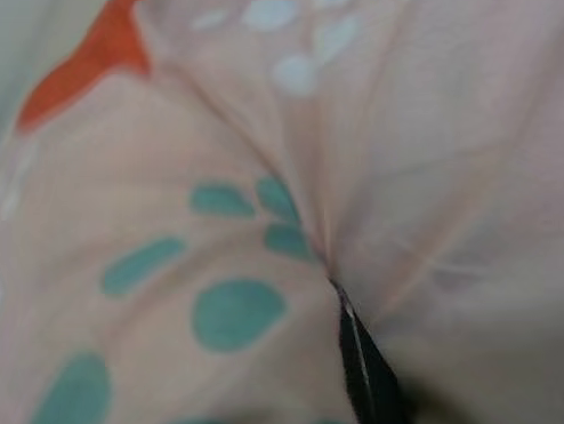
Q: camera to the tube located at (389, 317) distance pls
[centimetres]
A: not in the image
Q: How much more distant than the bunched cloth located at (230, 215) is point (188, 56), in centimetres?
A: approximately 3.4 centimetres
